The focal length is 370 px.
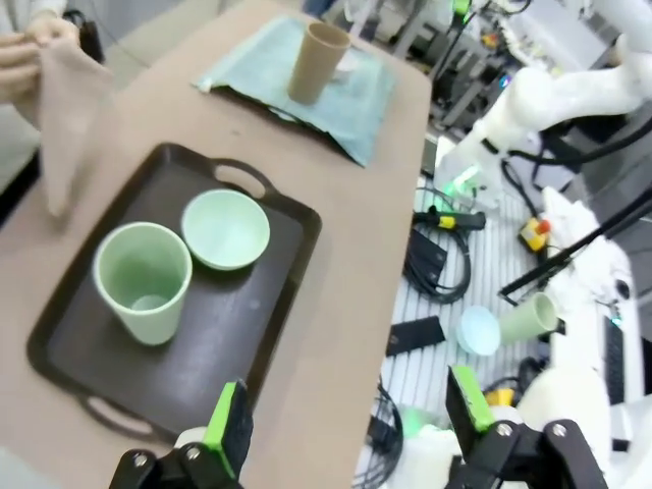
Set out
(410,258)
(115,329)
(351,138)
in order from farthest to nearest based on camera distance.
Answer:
(410,258) → (351,138) → (115,329)

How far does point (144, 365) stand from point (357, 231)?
38.9 centimetres

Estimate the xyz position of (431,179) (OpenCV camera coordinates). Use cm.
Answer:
(30.0, -19.7, 99.6)

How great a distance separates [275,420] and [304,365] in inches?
3.33

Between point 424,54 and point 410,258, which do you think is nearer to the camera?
point 410,258

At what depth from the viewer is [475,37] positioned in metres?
1.87

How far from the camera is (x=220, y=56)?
71.1 cm

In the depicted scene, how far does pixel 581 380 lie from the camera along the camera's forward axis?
0.34 m

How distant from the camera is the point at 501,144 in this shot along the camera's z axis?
2.815 ft

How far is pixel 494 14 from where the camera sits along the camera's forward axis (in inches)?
87.44

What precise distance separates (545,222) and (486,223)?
9.28 inches

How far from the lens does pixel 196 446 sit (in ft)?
0.29

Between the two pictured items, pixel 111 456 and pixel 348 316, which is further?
pixel 348 316

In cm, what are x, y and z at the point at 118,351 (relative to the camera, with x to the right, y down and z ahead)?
(-25.0, 12.4, 39.3)

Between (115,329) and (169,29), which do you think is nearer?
(115,329)

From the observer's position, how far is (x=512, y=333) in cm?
74.4

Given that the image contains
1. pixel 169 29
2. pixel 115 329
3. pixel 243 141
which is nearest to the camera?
pixel 115 329

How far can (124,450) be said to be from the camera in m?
0.34

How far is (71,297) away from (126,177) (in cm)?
20.5

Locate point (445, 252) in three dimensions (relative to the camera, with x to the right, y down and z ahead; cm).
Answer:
(29.1, 0.5, 85.7)

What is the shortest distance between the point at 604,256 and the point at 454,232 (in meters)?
0.62

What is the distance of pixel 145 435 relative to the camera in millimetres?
343

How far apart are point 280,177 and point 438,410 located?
0.54m
